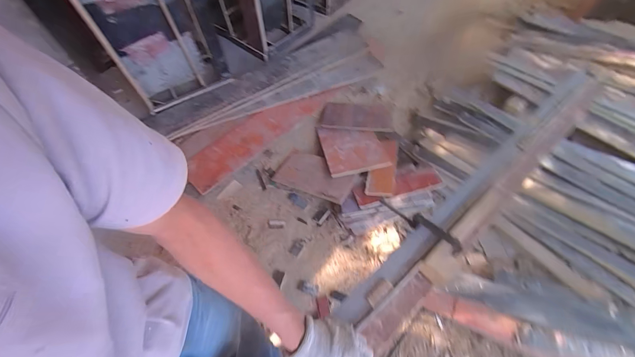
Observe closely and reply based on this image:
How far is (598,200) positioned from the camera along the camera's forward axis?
1358 mm

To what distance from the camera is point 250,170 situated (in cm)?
178.6

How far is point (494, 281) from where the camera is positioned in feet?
3.975

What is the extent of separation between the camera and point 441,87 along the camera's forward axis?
80.62 inches

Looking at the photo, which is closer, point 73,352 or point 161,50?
point 73,352

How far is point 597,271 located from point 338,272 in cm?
112.0

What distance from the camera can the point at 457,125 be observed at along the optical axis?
178.4 centimetres

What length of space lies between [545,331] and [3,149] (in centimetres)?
153.5

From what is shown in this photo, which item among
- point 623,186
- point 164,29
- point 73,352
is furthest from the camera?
point 164,29

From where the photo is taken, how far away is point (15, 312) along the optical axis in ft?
0.540

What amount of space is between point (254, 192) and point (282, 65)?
1.081 metres

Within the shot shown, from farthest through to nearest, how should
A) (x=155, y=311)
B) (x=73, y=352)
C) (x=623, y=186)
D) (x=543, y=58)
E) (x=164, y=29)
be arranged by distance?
1. (x=543, y=58)
2. (x=164, y=29)
3. (x=623, y=186)
4. (x=155, y=311)
5. (x=73, y=352)

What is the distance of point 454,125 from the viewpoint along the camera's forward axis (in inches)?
70.62

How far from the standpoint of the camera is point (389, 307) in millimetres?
618

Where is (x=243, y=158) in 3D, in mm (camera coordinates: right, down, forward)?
(-478, -127, 1833)

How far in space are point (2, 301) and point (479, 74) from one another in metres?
2.275

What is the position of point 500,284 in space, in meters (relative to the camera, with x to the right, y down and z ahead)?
(0.776, 0.451, 1.208)

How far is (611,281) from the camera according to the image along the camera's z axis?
3.919 feet

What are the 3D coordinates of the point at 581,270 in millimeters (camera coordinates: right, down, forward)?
(1142, 398, 1232)

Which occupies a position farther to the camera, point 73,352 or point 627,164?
point 627,164

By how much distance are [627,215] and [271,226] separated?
1707 millimetres

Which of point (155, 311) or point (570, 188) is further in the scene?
point (570, 188)

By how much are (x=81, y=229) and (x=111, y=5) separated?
1.943m
